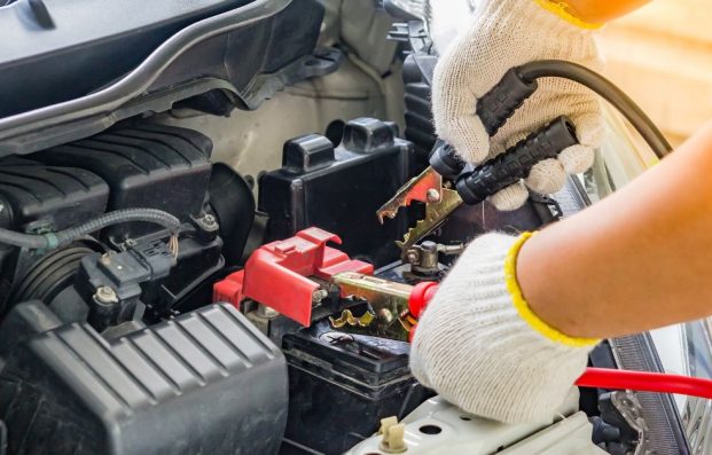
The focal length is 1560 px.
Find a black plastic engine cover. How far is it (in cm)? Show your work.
Position in the image: (145, 170)
Edges: (34, 154), (209, 179)
Apparent size = √((209 - 34)² + (179 - 154)²) = 177 px
Physical size ≈ 14.3 cm
Depth = focal length × physical size / apparent size = 1560 × 14.3 / 177 = 126.0 cm
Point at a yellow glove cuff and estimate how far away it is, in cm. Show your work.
Position in the image: (525, 306)
Edges: (506, 258), (570, 346)
Apparent size = √((570 - 506)² + (346 - 258)²) = 109 px
Physical size ≈ 7.0 cm
Depth = focal length × physical size / apparent size = 1560 × 7.0 / 109 = 100.2 cm
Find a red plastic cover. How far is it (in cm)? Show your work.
Position in the image: (289, 274)
Edges: (213, 299), (372, 265)
Apparent size = √((372 - 213)² + (299 - 265)²) = 163 px
Physical size ≈ 13.1 cm
Depth = focal length × physical size / apparent size = 1560 × 13.1 / 163 = 125.4 cm
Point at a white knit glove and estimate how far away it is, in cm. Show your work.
Position in the image: (493, 342)
Edges: (452, 271), (541, 420)
Apparent size = √((541 - 452)² + (420 - 271)²) = 174 px
Physical size ≈ 11.7 cm
Depth = focal length × physical size / apparent size = 1560 × 11.7 / 174 = 104.9 cm
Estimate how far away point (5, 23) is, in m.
1.192
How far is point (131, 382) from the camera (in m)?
1.092
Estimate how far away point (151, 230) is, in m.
1.257
